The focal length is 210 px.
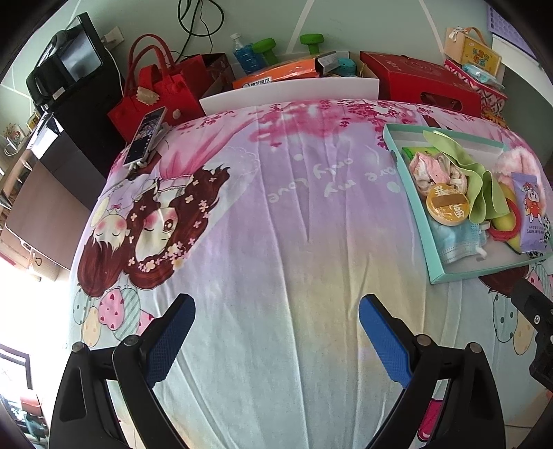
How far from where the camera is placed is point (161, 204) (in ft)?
0.948

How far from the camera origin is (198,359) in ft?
0.579

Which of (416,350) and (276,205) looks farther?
(276,205)

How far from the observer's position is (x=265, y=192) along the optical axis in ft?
0.843

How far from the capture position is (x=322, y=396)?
0.143m

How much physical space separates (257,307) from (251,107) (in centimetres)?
39.0

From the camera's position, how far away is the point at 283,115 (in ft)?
1.109

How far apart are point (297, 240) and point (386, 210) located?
10.7cm

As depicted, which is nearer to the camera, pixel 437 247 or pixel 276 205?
pixel 437 247

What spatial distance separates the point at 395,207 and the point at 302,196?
0.110 metres

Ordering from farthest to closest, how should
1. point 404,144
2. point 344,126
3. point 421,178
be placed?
point 344,126, point 404,144, point 421,178

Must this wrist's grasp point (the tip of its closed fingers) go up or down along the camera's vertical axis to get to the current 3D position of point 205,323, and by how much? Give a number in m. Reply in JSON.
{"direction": "down", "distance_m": 0.051}

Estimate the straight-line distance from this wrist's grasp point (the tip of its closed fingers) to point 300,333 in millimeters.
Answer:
70

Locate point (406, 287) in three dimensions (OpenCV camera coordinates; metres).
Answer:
(0.124, 0.047, 0.171)

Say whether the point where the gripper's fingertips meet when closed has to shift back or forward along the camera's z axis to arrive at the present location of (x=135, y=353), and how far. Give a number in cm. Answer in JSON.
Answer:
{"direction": "back", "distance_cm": 7.2}

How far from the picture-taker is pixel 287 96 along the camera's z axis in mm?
383

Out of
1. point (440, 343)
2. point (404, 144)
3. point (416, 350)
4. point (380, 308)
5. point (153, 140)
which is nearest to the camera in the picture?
point (416, 350)

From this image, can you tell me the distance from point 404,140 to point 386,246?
197 millimetres

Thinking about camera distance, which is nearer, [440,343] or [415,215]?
[440,343]

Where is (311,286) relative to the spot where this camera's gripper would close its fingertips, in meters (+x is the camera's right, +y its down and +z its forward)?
(0.034, 0.011, 0.062)

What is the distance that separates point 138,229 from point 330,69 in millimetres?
521

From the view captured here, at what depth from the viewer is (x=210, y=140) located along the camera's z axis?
34.5 cm

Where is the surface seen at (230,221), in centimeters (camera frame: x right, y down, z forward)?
(-5.4, -2.0, 24.6)

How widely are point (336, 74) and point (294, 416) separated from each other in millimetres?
661

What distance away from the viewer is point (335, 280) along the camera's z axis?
190mm

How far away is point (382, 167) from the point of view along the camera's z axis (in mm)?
245

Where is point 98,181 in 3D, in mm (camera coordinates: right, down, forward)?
(-570, -182, 488)
